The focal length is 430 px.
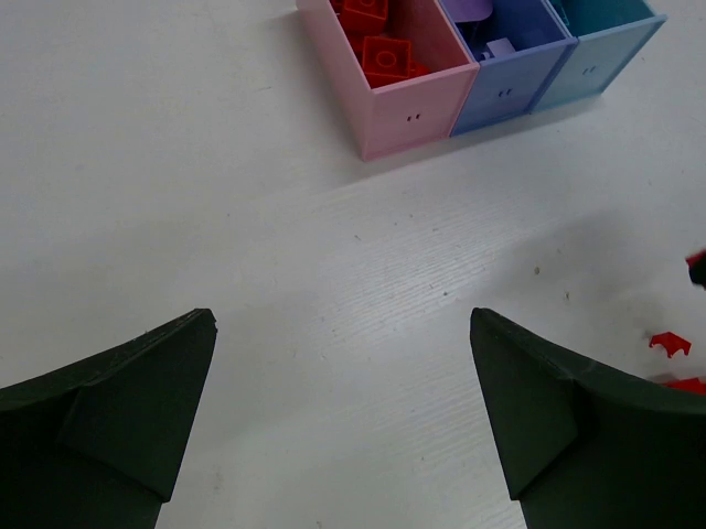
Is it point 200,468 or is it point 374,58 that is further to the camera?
point 374,58

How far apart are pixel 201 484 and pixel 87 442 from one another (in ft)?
0.650

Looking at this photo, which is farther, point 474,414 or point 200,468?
point 474,414

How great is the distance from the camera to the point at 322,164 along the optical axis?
0.328 metres

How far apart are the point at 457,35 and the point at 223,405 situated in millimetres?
283

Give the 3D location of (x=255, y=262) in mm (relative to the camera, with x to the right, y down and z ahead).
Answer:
(-70, -5, 299)

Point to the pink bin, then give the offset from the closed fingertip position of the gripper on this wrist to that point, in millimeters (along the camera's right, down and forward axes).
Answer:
[413,111], offset (45, -125, 144)

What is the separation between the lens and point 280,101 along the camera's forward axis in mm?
344

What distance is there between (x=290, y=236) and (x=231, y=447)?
0.143m

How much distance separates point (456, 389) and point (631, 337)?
0.435 ft

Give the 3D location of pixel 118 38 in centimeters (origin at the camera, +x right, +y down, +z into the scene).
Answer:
(-19.7, -19.3, 35.4)

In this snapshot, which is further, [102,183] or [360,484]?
[102,183]

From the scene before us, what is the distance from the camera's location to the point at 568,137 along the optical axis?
0.352 meters

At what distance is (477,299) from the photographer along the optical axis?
30.1cm

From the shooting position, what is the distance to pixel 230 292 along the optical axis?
0.290 m

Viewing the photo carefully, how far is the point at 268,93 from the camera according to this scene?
0.346 meters

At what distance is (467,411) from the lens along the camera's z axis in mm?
275

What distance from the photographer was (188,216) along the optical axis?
12.07 inches
